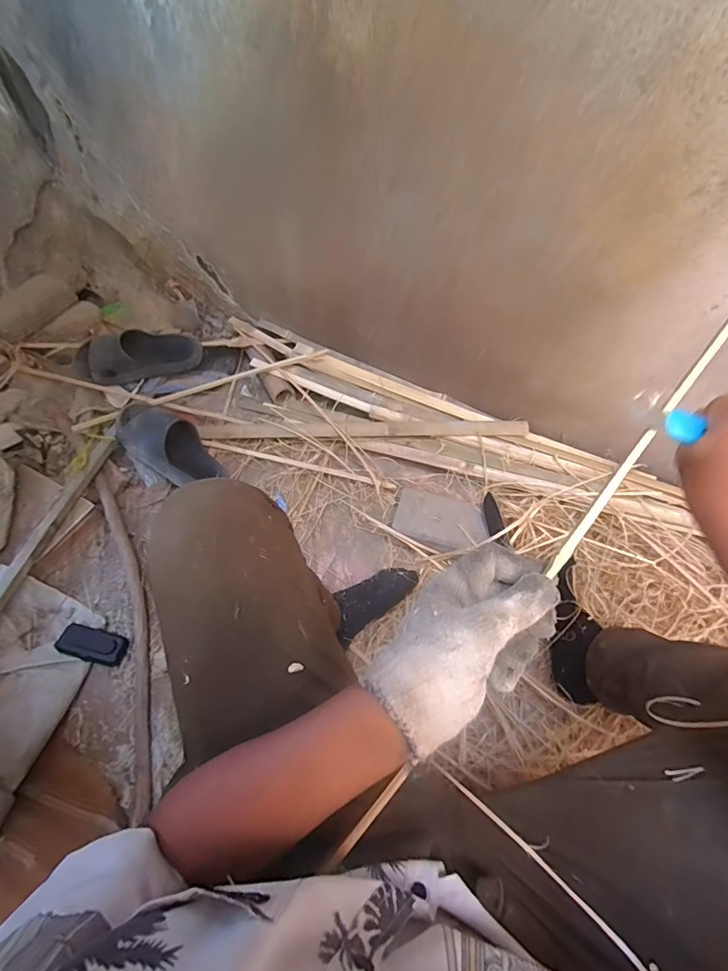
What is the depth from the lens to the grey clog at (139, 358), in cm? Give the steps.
Edges: (77, 368), (202, 347)
Actual span parallel to the image plane: about 30.2 cm
Span in pixels = sqrt((202 - 77)^2 + (368 - 347)^2) = 127 px
Focal length: about 430 px
Distance from the camera = focal length * actual span / span in pixels = 430 * 30.2 / 127 = 102.3 cm
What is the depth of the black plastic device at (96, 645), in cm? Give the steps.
Edges: (60, 634), (125, 655)
Actual span parallel to the image plane: about 11.9 cm
Span in pixels = sqrt((125 - 60)^2 + (655 - 634)^2) = 68 px
Distance from the camera = focal length * actual span / span in pixels = 430 * 11.9 / 68 = 75.2 cm
